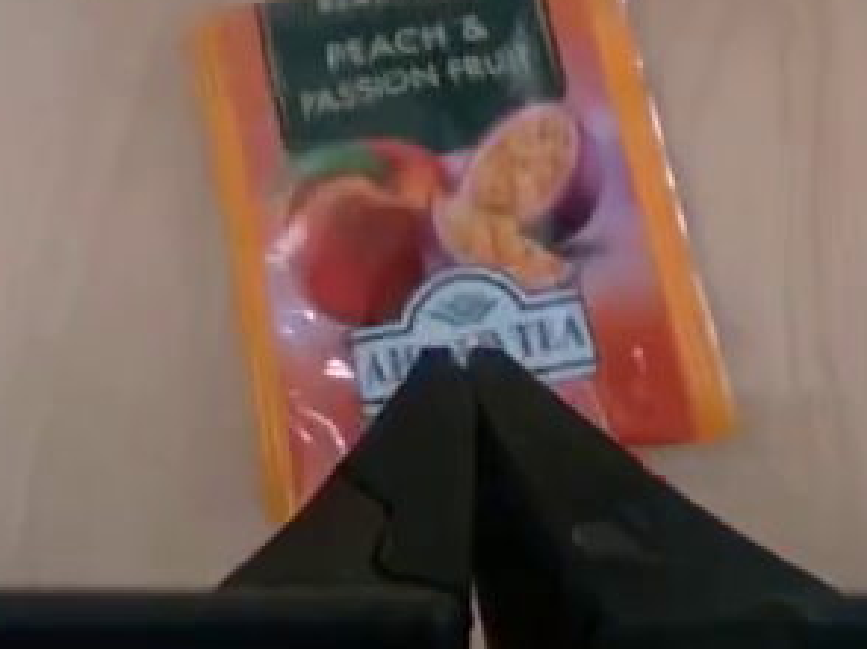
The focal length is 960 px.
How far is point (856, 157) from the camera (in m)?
0.137
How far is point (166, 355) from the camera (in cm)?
14.1
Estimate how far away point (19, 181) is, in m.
0.151
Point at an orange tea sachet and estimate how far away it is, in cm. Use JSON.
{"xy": [437, 151], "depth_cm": 13.9}
